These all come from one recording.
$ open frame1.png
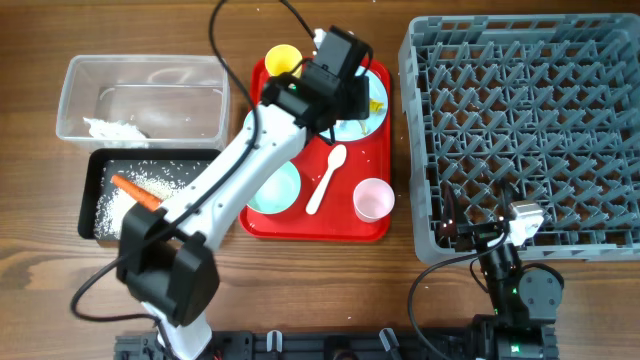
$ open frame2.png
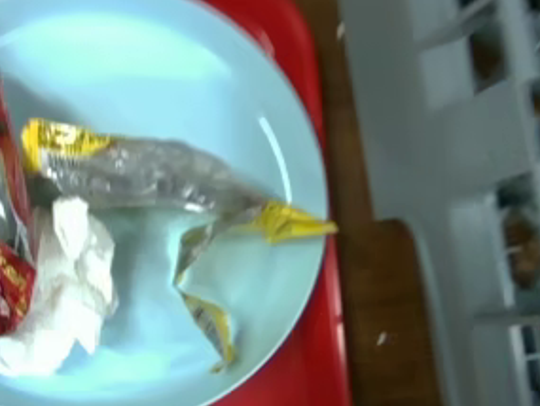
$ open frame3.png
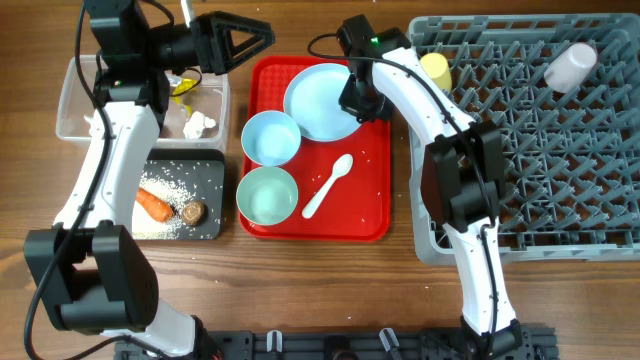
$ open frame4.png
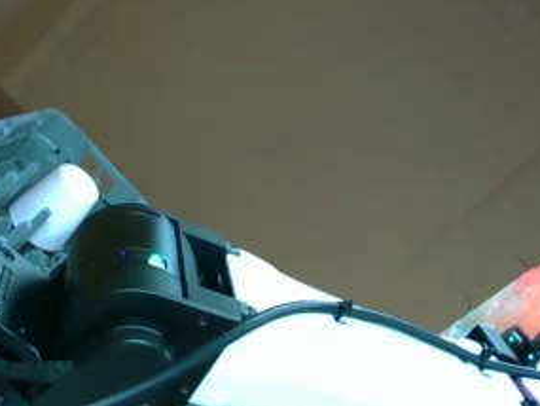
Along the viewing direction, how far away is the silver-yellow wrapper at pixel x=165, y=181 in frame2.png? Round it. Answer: 22 centimetres
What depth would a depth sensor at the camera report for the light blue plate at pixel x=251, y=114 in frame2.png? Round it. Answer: 28 centimetres
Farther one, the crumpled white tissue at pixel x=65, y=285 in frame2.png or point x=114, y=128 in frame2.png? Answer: point x=114, y=128 in frame2.png
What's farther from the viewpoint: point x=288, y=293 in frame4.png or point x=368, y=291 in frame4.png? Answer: point x=368, y=291 in frame4.png
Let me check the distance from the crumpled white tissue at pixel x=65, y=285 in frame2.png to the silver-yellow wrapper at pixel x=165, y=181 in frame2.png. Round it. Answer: 5 centimetres
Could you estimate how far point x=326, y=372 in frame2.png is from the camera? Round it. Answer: 27 centimetres
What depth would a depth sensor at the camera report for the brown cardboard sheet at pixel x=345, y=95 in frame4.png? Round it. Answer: 96 centimetres
